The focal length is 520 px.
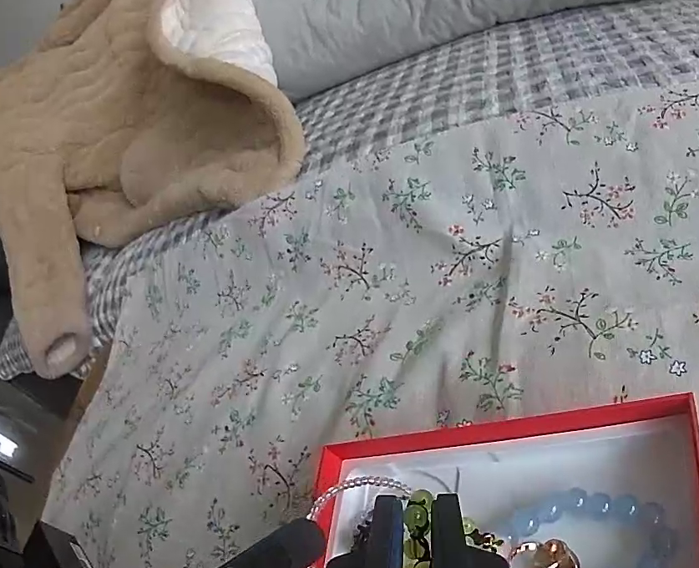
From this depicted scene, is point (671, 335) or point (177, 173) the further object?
point (177, 173)

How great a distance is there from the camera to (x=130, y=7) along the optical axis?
0.870 meters

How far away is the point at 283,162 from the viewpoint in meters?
0.541

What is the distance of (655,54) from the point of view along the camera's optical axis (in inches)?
14.93

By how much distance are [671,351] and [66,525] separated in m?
0.584

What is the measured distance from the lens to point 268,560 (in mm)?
165

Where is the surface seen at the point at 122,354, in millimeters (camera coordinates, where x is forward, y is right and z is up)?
(680, -327, -87)

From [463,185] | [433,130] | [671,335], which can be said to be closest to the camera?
[671,335]

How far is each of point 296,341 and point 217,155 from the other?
387mm

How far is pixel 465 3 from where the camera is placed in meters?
0.585

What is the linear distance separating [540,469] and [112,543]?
0.388 meters

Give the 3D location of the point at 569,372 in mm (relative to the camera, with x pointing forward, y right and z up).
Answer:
(258, 119, -46)

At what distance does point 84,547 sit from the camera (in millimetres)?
419

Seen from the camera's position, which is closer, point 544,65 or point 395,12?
point 544,65

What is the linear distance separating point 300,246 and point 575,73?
315 mm

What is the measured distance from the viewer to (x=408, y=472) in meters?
0.238

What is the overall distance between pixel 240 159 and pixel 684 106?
18.43 inches

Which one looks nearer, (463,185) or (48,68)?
(463,185)

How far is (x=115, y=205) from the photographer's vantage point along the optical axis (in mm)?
968

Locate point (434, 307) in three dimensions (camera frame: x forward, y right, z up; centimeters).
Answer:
(37.8, 6.3, -1.7)

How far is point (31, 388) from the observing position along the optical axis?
4.057 ft

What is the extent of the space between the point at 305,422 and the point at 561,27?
54.4 cm

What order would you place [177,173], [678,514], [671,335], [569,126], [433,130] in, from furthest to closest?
[177,173] → [433,130] → [569,126] → [671,335] → [678,514]
